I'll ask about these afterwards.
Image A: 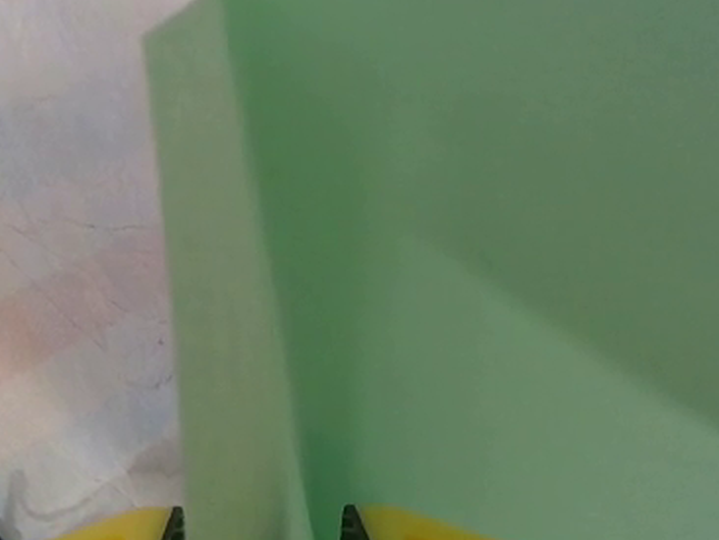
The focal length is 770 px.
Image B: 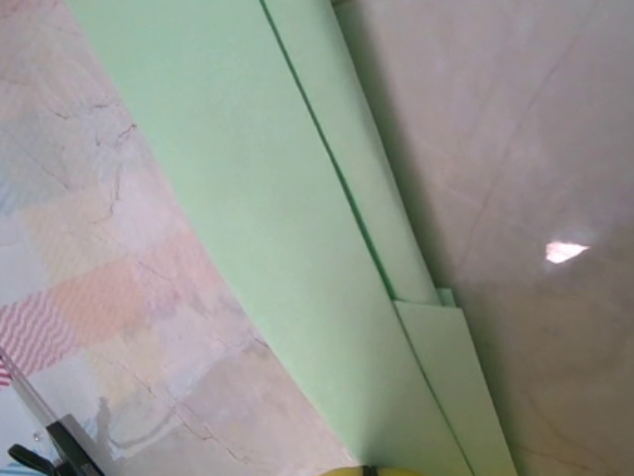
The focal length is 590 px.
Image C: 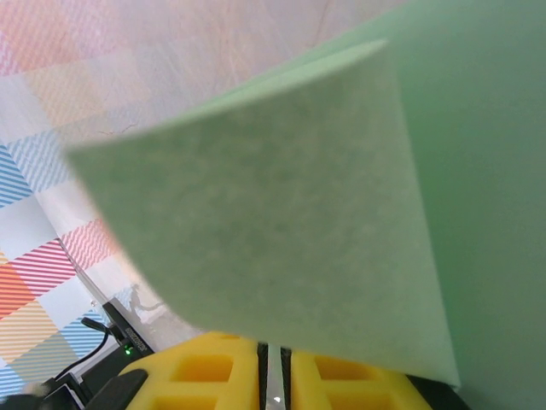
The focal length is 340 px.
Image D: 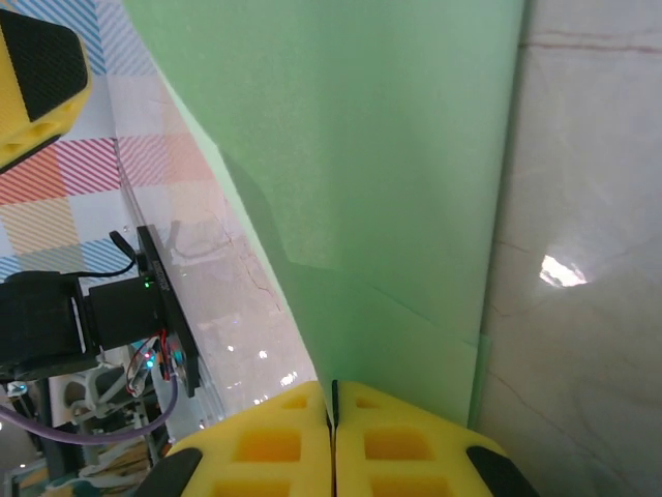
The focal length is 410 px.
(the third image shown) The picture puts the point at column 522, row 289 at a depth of 4.4 cm.
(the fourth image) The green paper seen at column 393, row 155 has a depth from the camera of 7.2 cm.
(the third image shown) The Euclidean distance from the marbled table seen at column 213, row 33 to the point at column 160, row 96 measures 3.1 cm.
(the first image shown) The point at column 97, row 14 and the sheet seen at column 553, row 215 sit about 10.5 cm from each other.
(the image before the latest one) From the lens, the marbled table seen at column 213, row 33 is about 6.3 cm away.
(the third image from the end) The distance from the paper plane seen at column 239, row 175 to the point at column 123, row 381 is 15.2 cm.
